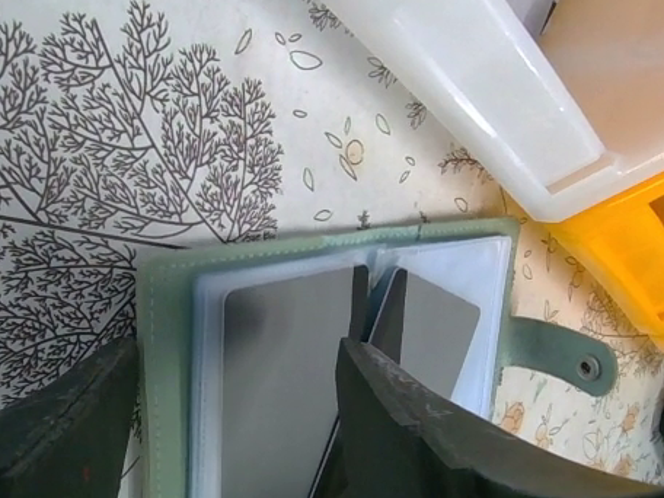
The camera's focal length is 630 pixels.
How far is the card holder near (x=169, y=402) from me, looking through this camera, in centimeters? I'd estimate 15.4 centimeters.
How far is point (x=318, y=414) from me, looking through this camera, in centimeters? I'd estimate 18.4 centimeters.
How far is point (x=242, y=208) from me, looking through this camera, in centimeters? I'd estimate 16.4 centimeters.
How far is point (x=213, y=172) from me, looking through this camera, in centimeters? I'd estimate 15.6 centimeters.
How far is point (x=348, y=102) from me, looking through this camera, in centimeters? I'd estimate 18.5 centimeters.
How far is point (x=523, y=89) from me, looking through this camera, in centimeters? I'd estimate 17.1 centimeters.
